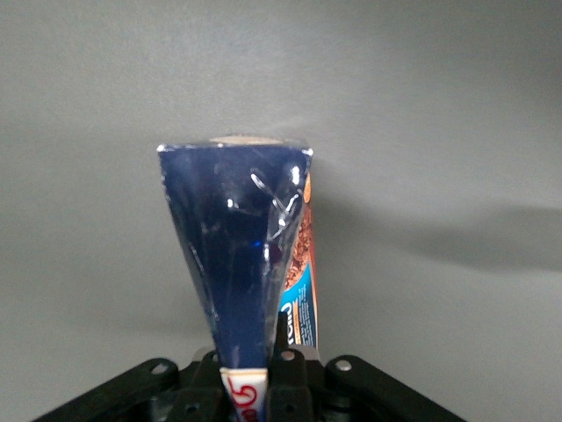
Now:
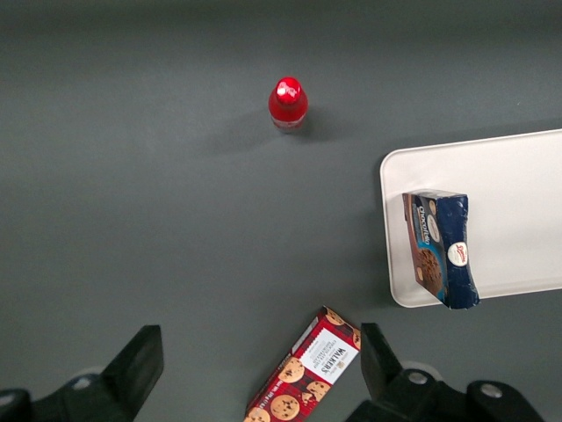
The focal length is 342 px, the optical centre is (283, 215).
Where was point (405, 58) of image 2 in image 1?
out of view
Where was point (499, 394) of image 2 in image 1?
on the gripper
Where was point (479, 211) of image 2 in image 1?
out of view
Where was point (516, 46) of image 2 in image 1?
out of view
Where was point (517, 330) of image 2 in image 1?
out of view
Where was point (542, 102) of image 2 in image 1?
out of view
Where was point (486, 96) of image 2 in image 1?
out of view
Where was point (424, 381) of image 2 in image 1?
on the gripper
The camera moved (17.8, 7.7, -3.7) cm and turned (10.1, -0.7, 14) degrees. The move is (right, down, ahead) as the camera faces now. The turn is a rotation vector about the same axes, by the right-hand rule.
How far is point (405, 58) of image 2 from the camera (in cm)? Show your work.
Same point in image 1: out of view, so can't triangulate
Depth ≈ 47.3 cm
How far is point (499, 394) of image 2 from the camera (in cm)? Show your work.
Same point in image 1: it moves with the camera, so can't triangulate
Depth ≈ 9.2 cm
